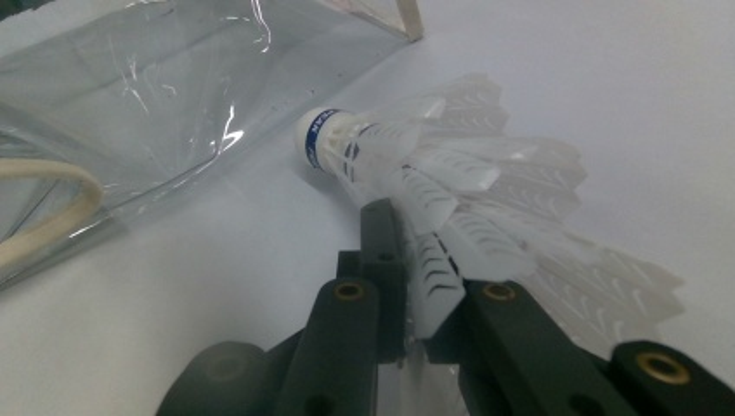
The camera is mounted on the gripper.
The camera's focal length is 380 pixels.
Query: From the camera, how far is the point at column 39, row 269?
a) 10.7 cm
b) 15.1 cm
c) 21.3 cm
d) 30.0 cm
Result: b
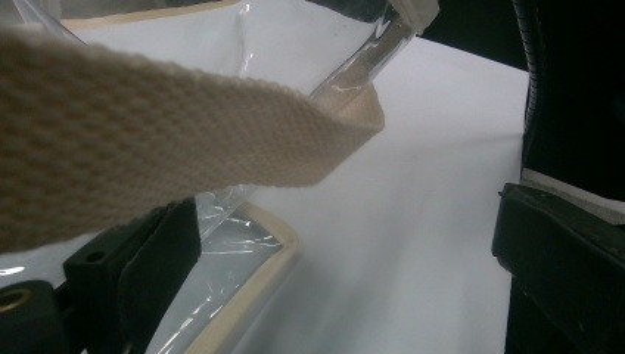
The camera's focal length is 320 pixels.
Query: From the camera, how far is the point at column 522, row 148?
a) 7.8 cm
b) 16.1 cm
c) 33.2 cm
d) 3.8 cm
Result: c
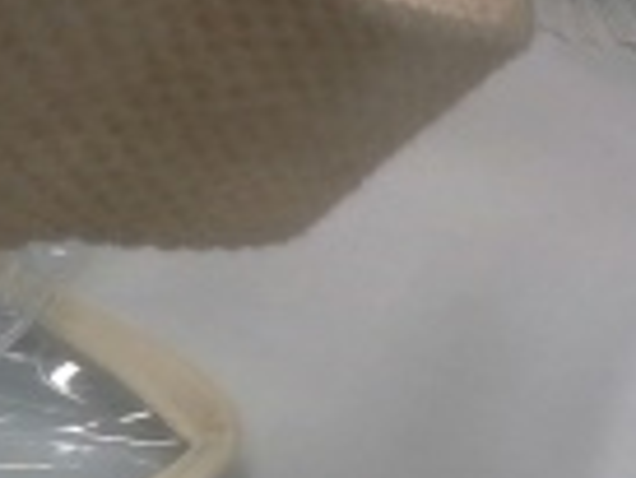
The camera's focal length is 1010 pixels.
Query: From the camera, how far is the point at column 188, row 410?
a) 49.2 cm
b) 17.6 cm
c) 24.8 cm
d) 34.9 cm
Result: b
